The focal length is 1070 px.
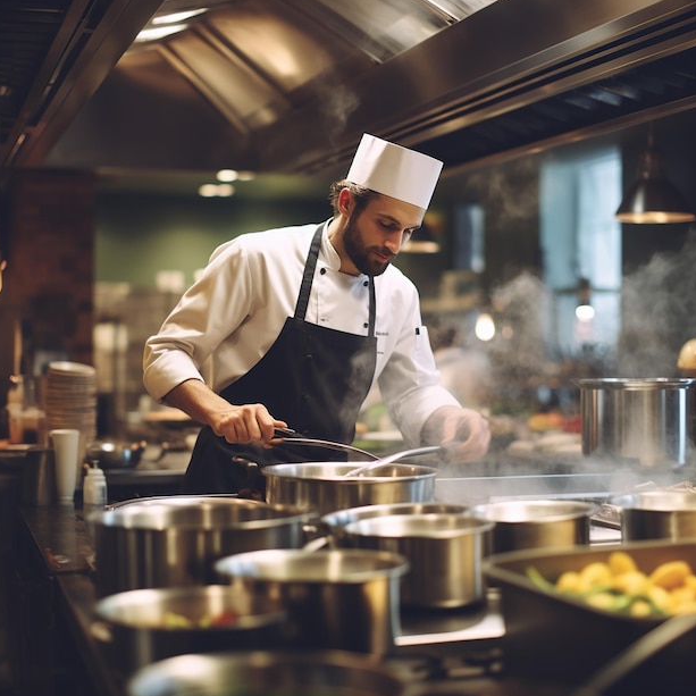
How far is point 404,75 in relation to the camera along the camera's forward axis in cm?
281

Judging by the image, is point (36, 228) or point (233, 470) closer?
point (233, 470)

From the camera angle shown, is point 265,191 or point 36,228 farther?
point 265,191

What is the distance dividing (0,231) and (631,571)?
246 inches

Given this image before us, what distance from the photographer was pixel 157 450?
443cm

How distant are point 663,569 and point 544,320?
7238mm

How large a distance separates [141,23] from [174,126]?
2.47 meters

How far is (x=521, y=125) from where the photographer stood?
2966 mm

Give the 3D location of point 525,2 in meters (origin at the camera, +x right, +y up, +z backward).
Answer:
(0.37, 0.72, -2.24)

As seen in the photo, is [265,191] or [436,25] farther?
[265,191]

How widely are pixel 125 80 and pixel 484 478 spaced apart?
298 centimetres

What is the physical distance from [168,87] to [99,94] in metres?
0.35

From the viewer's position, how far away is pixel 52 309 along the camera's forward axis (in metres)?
6.94

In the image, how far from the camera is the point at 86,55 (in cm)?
292

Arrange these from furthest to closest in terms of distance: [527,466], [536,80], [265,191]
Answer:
[265,191], [527,466], [536,80]

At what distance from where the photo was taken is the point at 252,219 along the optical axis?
8941 mm

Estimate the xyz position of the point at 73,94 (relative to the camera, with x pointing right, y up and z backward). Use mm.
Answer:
(-880, 811, -3415)

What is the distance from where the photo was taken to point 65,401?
4117 mm

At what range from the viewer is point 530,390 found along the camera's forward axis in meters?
8.12

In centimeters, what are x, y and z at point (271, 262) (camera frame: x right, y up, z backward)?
(-21, 24, -298)

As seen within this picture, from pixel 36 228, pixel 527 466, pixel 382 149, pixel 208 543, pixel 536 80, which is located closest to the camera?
pixel 208 543

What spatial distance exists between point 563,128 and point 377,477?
1349 mm

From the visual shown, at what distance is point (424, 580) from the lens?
1529 millimetres
